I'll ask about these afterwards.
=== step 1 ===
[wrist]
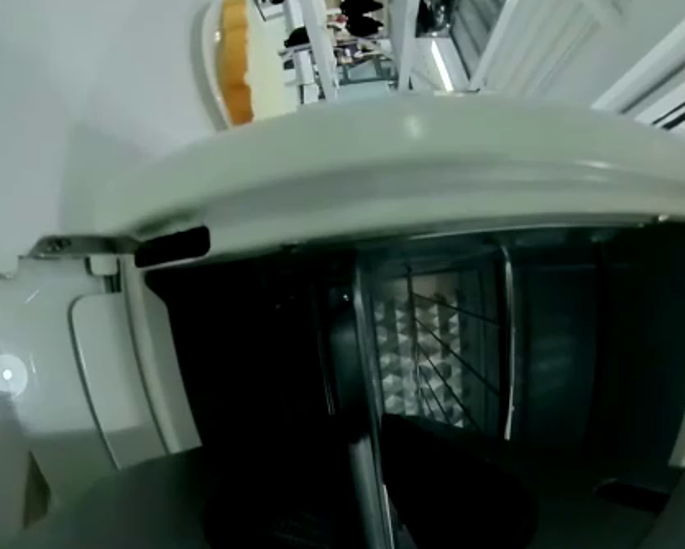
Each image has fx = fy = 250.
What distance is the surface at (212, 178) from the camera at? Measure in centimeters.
5.1 centimeters
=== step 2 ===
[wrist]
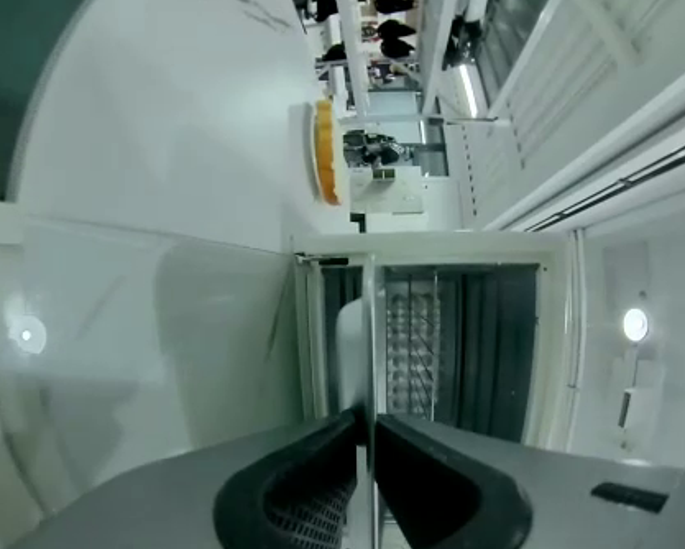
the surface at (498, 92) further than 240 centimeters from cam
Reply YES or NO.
NO
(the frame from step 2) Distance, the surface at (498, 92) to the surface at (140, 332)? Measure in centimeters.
179.2 centimeters
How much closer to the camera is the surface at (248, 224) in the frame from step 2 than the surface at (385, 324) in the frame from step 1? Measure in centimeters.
12.2 centimeters
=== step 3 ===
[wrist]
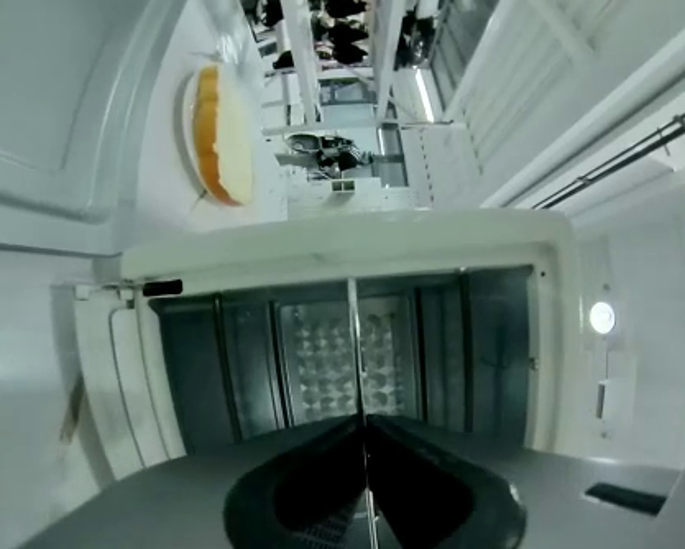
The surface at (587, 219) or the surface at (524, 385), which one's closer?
the surface at (524, 385)
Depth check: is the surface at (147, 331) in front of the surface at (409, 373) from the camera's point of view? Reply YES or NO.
YES
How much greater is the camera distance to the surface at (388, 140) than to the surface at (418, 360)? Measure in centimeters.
438.0 centimeters
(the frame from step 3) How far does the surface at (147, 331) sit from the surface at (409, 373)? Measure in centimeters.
31.8 centimeters
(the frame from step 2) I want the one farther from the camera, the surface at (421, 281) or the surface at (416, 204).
the surface at (416, 204)
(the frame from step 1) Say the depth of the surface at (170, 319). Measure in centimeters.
6.7 centimeters
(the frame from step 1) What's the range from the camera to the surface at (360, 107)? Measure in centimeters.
4.6 centimeters
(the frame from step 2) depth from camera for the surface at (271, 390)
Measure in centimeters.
17.6 centimeters
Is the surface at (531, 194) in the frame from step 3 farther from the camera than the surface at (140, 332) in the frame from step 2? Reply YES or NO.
YES
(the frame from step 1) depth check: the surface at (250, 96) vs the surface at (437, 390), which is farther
the surface at (437, 390)
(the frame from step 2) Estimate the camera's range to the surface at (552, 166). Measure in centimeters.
173.7 centimeters
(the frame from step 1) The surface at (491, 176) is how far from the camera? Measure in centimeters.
4.6 centimeters
